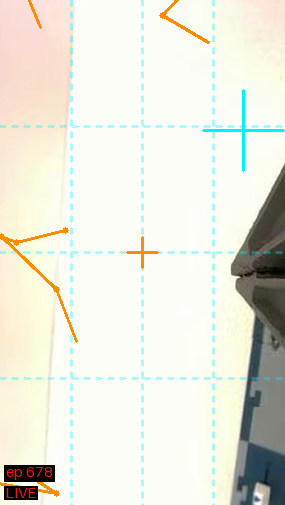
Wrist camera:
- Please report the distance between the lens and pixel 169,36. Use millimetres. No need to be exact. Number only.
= 543
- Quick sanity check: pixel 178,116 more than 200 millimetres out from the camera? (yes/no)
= Yes
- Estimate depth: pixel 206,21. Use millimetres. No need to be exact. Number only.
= 513
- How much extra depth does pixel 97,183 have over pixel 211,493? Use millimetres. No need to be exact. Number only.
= 100
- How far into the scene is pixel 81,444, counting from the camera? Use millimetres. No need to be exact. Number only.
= 647
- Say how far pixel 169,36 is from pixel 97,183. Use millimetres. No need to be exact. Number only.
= 196
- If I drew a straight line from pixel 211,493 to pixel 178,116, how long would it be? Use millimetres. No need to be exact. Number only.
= 460
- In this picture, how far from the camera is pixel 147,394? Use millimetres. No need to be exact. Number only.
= 571
